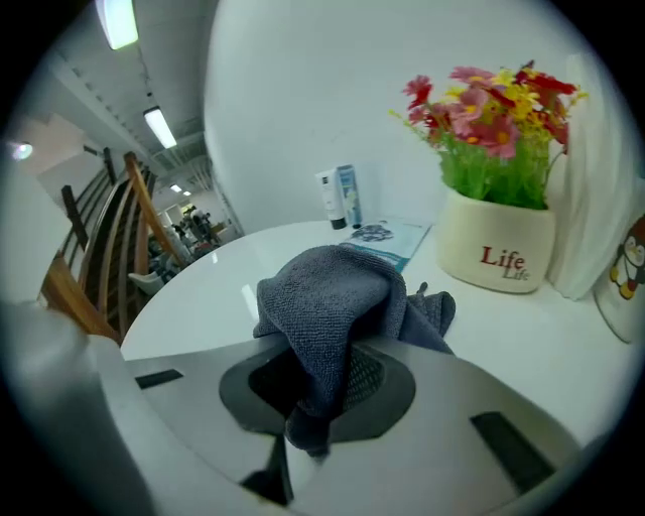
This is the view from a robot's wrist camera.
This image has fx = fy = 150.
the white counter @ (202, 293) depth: 0.254 m
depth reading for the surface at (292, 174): 0.471 m
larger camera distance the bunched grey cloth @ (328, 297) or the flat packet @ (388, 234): The flat packet
